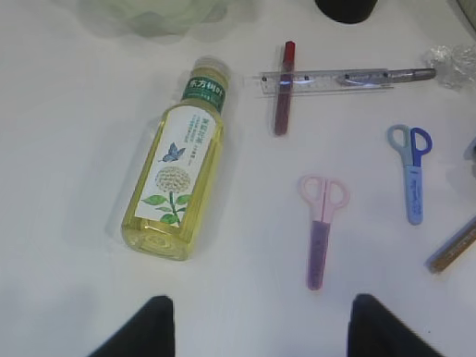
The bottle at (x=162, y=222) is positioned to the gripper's left.
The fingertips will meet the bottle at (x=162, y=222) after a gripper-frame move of 7.7 cm left, 7.0 cm down and 23.4 cm forward.
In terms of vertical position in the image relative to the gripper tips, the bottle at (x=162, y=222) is further up.
